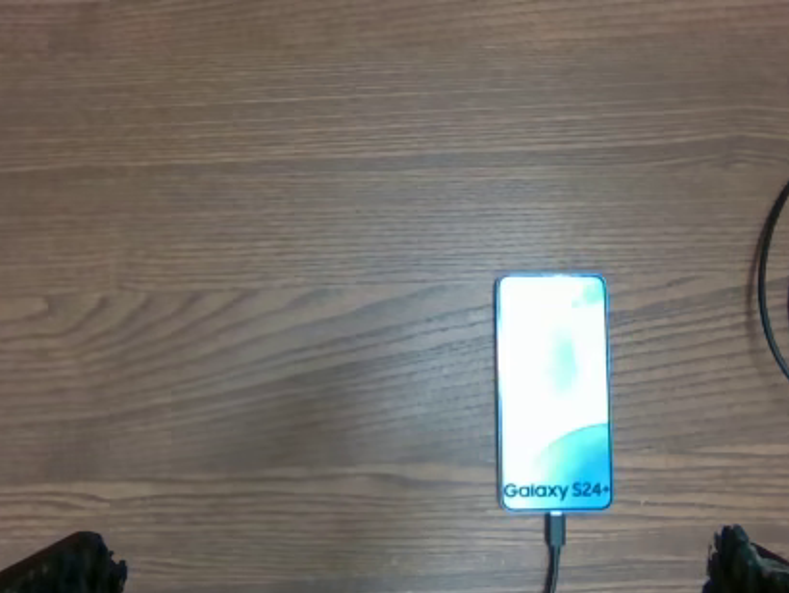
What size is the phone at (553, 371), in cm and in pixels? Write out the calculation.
Real size ≈ 15.4 cm
Edge pixels: (551, 275), (556, 508)
Apparent size = √((556 - 551)² + (508 - 275)²) = 233 px
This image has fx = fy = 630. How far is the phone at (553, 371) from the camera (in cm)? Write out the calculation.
Distance = focal length · real size / apparent size = 630 · 15.4 / 233 = 41.6 cm
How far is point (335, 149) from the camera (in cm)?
43.3
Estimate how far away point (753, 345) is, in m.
0.43
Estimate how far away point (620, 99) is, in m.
0.45
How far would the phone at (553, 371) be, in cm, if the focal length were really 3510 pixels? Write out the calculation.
Distance = focal length · real size / apparent size = 3510 · 15.4 / 233 = 232.0 cm
